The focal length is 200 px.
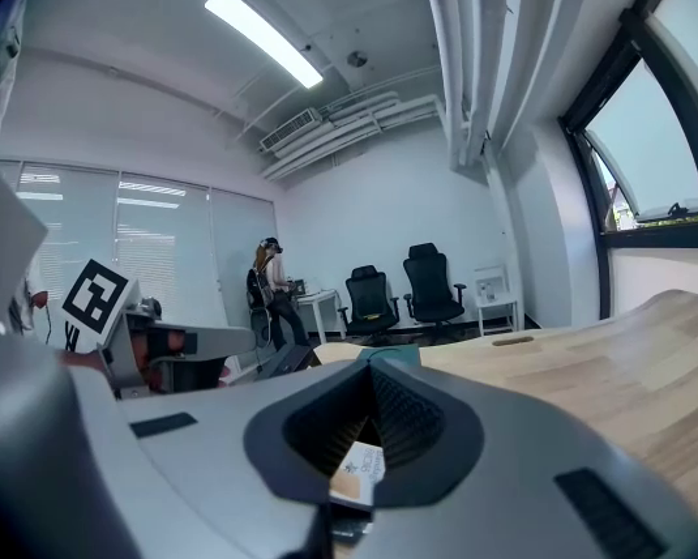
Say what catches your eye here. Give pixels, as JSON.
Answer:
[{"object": "package", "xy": [359, 469]}]

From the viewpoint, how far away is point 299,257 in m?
3.238

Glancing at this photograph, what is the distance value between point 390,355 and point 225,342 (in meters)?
0.361

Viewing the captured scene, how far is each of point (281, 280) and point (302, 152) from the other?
1.793 m

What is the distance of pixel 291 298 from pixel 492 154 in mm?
2749

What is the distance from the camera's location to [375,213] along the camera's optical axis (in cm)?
255.1

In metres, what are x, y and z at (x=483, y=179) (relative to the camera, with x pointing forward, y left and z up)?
(1.859, -1.598, 1.190)

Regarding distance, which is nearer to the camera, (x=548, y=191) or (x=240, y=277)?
(x=548, y=191)

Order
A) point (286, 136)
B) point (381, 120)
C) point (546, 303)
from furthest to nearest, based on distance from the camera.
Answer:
point (286, 136) → point (381, 120) → point (546, 303)

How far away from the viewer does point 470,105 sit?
1.451 meters

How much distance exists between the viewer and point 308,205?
305.3cm

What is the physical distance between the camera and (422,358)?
517mm

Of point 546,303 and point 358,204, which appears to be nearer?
point 546,303

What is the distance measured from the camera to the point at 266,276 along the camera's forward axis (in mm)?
2240

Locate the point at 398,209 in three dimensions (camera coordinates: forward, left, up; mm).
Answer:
(2400, -637, 909)

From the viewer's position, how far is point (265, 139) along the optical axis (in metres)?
2.261

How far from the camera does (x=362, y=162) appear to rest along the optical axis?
100.58 inches

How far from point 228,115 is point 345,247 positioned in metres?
2.892
